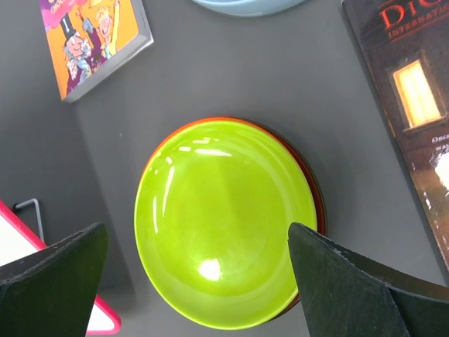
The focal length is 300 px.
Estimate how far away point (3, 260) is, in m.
0.249
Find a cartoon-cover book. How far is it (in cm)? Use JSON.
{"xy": [94, 35], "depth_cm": 30.3}
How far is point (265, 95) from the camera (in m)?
0.231
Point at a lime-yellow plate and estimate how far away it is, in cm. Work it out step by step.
Pixel: (223, 190)
Edges: (194, 320), (252, 124)
Size in the image = sqrt((252 - 194)**2 + (320 - 124)**2) = 204 px
Physical size ~ 14.9 cm
Distance = focal length * physical size / size in the image = 300 * 14.9 / 204 = 21.9 cm
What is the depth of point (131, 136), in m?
0.300
